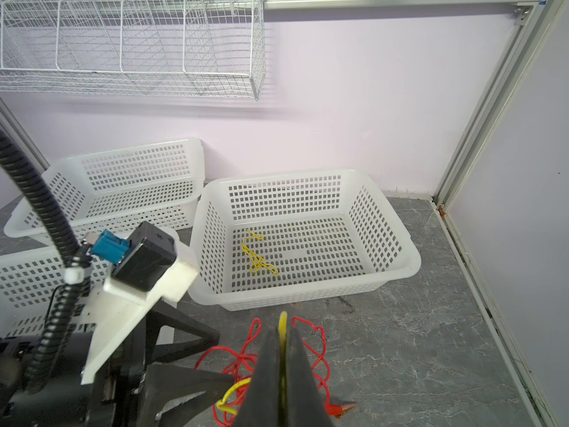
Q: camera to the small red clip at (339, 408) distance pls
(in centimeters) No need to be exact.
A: 32 cm
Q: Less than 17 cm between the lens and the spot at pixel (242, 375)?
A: nope
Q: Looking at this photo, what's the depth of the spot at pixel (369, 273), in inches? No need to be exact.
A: 18 in
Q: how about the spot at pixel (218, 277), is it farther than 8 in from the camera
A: yep
